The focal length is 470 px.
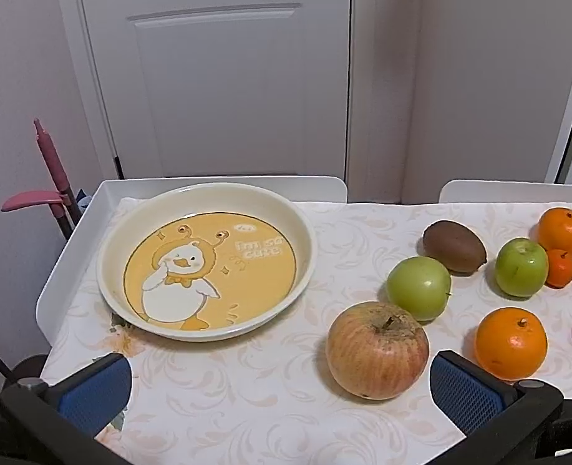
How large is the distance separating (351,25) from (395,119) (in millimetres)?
334

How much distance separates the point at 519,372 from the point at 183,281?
30.1 centimetres

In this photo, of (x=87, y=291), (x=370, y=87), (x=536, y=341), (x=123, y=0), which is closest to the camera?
(x=536, y=341)

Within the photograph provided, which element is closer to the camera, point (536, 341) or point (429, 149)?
point (536, 341)

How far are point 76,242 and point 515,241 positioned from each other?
422 millimetres

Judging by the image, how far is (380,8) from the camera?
1158mm

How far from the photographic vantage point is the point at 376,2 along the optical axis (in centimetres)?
114.7

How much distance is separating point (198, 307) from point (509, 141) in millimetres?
558

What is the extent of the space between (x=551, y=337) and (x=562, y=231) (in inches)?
4.79

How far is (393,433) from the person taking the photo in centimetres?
30.8

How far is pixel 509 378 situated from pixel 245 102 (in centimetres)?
119.9

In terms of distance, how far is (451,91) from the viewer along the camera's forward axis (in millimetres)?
962

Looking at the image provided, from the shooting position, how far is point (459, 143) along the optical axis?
94.0 centimetres

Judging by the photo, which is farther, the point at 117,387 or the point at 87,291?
the point at 87,291

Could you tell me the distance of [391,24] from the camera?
1185 mm

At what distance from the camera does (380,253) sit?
453 millimetres

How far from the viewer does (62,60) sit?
3.899 ft

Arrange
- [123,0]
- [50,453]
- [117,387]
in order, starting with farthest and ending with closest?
[123,0]
[117,387]
[50,453]

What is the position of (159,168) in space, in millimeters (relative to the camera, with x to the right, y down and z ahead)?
(-427, -219, 1526)

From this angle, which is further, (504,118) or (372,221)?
(504,118)

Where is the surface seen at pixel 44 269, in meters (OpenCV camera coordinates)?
(-0.657, 0.097, 1.146)

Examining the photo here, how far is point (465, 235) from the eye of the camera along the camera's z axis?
1.387 feet

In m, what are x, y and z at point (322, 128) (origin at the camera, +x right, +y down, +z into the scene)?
(0.114, -0.322, 1.415)
